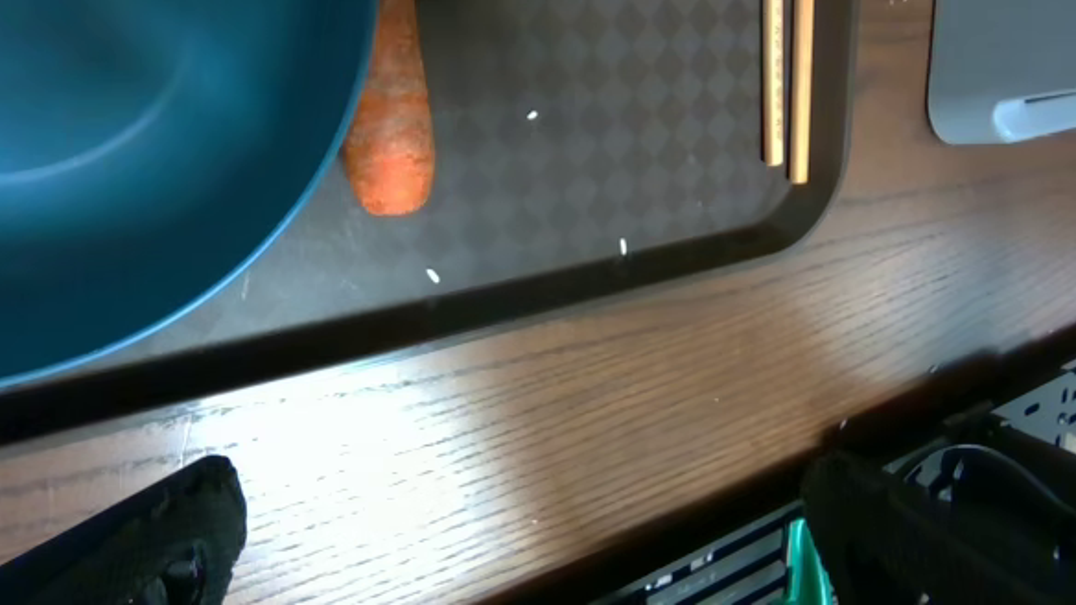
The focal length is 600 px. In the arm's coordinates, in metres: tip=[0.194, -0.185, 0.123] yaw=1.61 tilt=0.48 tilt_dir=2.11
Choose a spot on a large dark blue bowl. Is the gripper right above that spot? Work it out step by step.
Large dark blue bowl: at (144, 63)
Going straight down, the gripper lands at: (362, 291)
Error right in the image ≈ -0.058 m
Error up in the image ≈ 0.073 m
Image right, in the arm's axes = (cos(yaw), sin(yaw)) = (cos(1.61), sin(1.61)) = (-0.039, 0.999)
Image up, in the arm's axes = (-sin(yaw), cos(yaw)) = (-0.999, -0.039)
Move = error right · image right + error up · image up = -0.058 · (-0.039, 0.999) + 0.073 · (-0.999, -0.039) = (-0.071, -0.061) m
New position = tip + move = (0.194, -0.185) + (-0.071, -0.061) = (0.123, -0.246) m
Length of the move = √((-0.071)² + (-0.061)²) = 0.094 m
Lined up (within 0.02 m)? 0.094 ≥ 0.02, so no
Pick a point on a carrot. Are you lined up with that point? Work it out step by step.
Carrot: at (391, 135)
Going straight down, the gripper lands at: (362, 291)
Error right in the image ≈ 0.006 m
Error up in the image ≈ 0.054 m
Image right, in the arm's axes = (cos(yaw), sin(yaw)) = (cos(1.61), sin(1.61)) = (-0.039, 0.999)
Image up, in the arm's axes = (-sin(yaw), cos(yaw)) = (-0.999, -0.039)
Move = error right · image right + error up · image up = 0.006 · (-0.039, 0.999) + 0.054 · (-0.999, -0.039) = (-0.054, 0.004) m
New position = tip + move = (0.194, -0.185) + (-0.054, 0.004) = (0.140, -0.181) m
Length of the move = √((-0.054)² + 0.004²) = 0.054 m
Lined up (within 0.02 m)? 0.054 ≥ 0.02, so no
